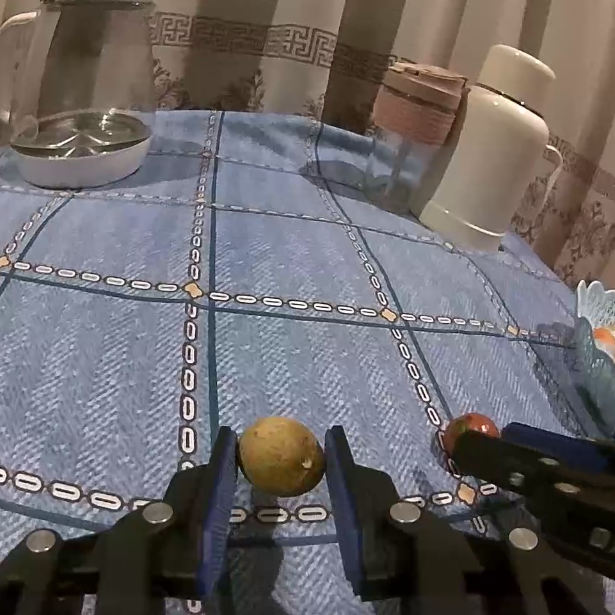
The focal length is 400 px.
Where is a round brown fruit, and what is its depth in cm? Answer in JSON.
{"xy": [279, 453], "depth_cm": 11.1}
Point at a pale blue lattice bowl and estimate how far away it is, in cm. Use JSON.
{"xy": [603, 390], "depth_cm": 21.2}
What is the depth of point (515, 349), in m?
0.268
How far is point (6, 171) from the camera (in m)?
0.296
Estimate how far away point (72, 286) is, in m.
0.202
